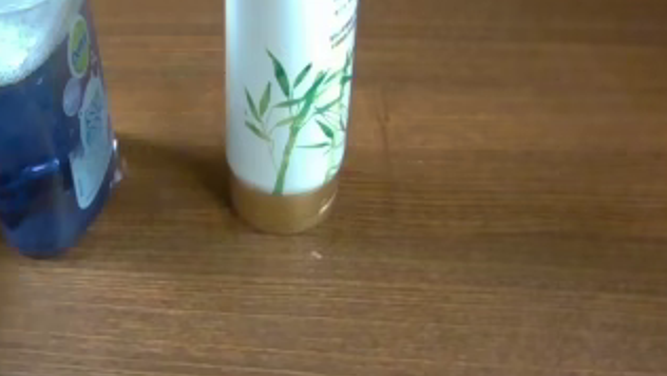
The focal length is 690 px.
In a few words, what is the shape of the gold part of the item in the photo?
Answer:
Short and cylindrical
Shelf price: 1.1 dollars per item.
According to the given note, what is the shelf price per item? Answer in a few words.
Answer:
1.1 dollars
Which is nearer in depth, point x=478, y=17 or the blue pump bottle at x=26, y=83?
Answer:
blue pump bottle at x=26, y=83
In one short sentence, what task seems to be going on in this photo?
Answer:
The camera seems to be viewing containers on a table, perhaps to pick one up.
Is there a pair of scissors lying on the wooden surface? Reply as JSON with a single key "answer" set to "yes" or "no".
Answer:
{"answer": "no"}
